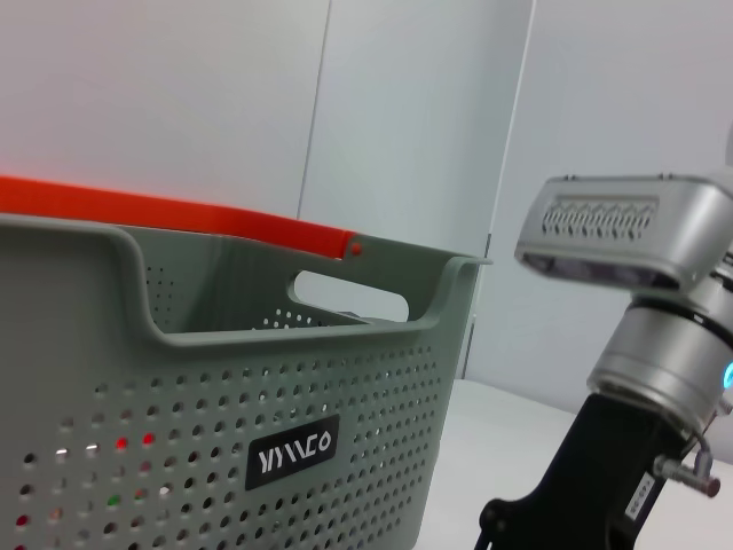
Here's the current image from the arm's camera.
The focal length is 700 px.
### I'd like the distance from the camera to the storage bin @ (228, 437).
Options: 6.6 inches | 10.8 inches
10.8 inches

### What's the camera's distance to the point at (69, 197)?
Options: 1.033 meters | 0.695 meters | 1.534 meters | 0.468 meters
0.468 meters

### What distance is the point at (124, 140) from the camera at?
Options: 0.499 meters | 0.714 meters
0.499 meters

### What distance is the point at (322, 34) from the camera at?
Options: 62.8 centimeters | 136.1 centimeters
62.8 centimeters

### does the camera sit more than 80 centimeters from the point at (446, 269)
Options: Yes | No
No

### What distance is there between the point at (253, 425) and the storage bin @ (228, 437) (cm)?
1.2 centimeters.

